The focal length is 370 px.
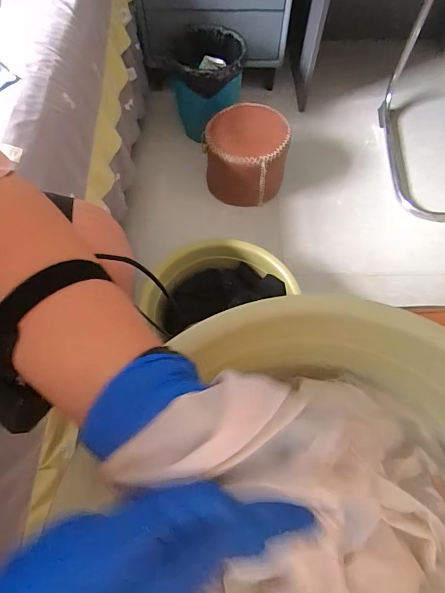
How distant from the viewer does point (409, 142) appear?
1.196 m

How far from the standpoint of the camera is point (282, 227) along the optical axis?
1.133m

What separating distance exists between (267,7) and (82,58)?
600 mm

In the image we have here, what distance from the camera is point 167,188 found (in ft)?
3.788

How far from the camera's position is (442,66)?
132.2cm

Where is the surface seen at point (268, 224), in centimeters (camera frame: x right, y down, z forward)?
(14.4, -22.5, 113.3)

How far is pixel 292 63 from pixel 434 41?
506mm

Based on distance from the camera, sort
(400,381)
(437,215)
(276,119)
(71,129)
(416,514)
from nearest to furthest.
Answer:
(416,514), (400,381), (71,129), (276,119), (437,215)

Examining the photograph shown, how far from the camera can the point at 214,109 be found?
1067 millimetres

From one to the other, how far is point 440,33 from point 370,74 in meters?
0.248

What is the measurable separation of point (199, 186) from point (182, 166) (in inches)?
3.18

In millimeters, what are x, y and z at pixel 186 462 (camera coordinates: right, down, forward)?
(-17, 80, 176)

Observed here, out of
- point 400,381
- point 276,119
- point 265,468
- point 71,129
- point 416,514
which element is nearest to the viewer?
point 265,468

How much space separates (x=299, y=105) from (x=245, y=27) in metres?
0.355

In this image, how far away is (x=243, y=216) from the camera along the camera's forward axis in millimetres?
1147

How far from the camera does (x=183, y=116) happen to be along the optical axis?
1085mm

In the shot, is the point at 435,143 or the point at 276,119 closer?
the point at 276,119

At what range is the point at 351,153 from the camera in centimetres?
121.3

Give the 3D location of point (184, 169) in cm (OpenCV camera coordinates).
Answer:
(-12.0, -39.8, 114.4)

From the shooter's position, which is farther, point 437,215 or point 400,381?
point 437,215

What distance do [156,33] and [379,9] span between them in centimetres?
75.7

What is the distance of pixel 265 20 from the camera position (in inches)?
42.26

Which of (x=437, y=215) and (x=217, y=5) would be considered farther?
(x=437, y=215)
